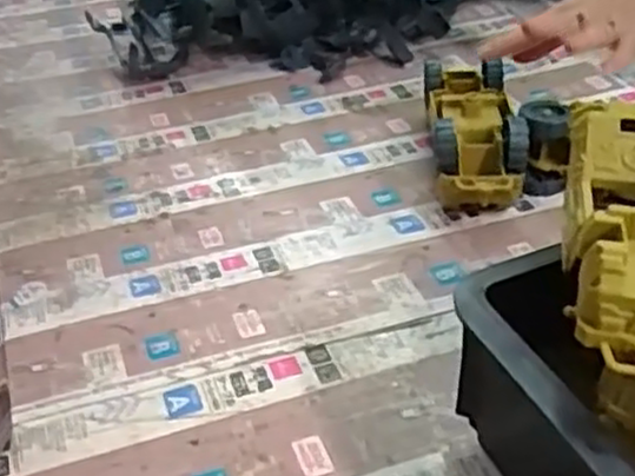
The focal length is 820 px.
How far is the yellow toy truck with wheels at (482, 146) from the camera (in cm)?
61.6
